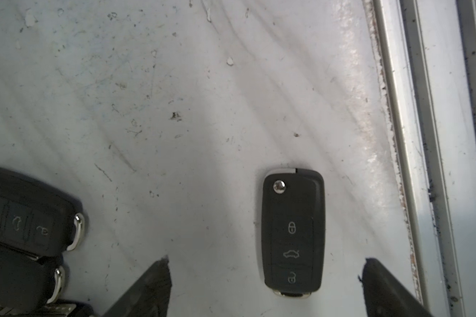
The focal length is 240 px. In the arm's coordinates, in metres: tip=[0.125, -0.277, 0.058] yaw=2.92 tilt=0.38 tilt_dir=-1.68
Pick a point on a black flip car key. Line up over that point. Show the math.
Black flip car key: pixel (292, 187)
Going straight down, the gripper lands at: (262, 228)
Error right in the picture ≈ 0.016 m
Error up in the picture ≈ 0.021 m
Picture right, in the arm's axes = (cos(yaw), sin(yaw)) = (cos(2.92), sin(2.92)) = (-0.976, 0.220)
Picture up, in the arm's axes = (-sin(yaw), cos(yaw)) = (-0.220, -0.976)
Move = error right × picture right + error up × picture up = 0.016 × (-0.976, 0.220) + 0.021 × (-0.220, -0.976) = (-0.020, -0.017) m
New position = tip + move = (0.125, -0.277) + (-0.020, -0.017) = (0.105, -0.294) m
Length of the move = √((-0.020)² + (-0.017)²) = 0.026 m
Lined up already (within 0.02 m)? 0.026 ≥ 0.02, so no
